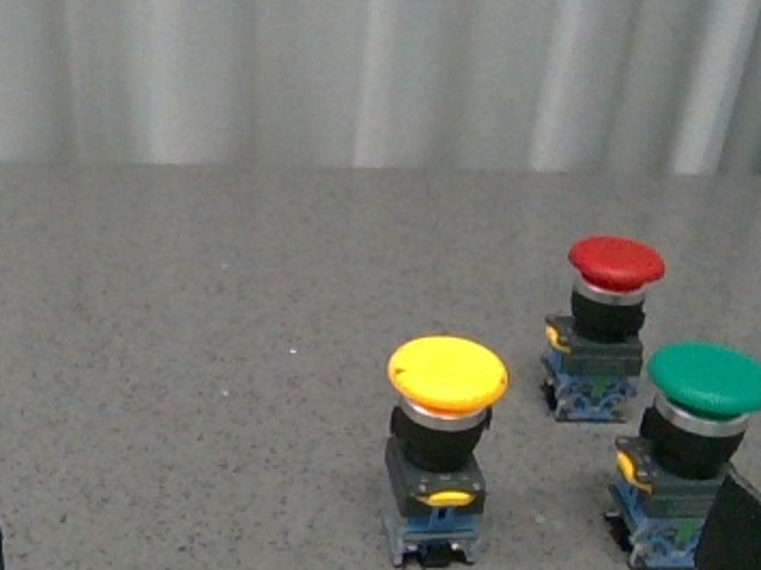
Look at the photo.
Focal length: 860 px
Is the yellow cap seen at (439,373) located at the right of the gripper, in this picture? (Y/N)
Y.

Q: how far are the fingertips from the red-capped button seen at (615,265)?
About 0.289 m.

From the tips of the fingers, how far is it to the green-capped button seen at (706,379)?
About 0.223 m.

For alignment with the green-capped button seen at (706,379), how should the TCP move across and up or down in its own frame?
Right 0.137 m / down 0.082 m.

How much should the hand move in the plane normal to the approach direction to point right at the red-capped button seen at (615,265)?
Right 0.138 m / down 0.082 m.

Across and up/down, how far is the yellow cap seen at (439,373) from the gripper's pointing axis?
Right 0.050 m / down 0.080 m.

